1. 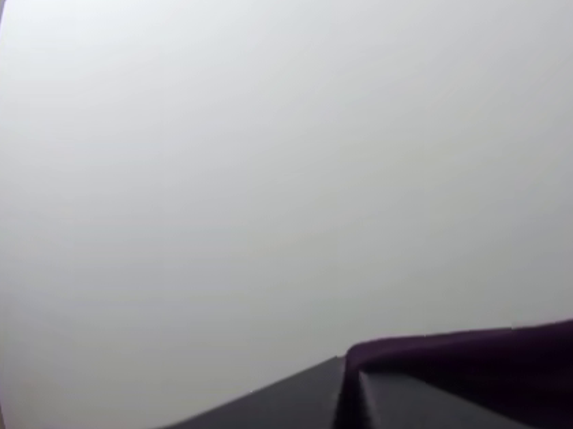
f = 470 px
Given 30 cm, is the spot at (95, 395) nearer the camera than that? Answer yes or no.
no
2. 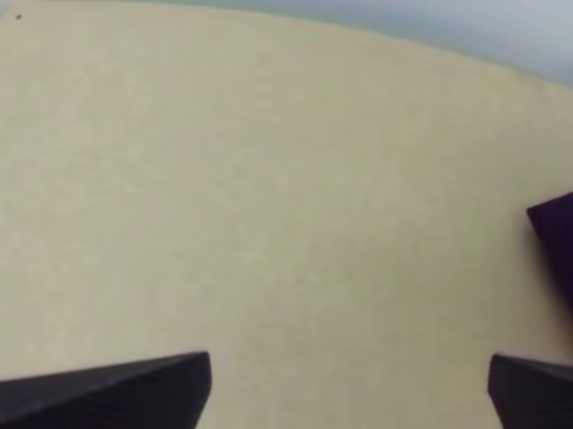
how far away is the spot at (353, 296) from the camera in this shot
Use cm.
~33.7 cm
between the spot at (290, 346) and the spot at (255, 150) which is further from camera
the spot at (255, 150)
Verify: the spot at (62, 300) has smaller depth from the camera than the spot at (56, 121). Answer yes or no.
yes
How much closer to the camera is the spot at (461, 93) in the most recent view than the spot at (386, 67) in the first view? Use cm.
20.6 cm
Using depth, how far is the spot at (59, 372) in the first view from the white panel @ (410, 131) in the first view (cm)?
~69.2 cm
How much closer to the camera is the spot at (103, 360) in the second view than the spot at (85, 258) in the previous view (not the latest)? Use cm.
41.5 cm
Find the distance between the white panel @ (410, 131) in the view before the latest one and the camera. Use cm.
~63.7 cm
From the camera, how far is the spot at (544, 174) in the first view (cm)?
~60.2 cm
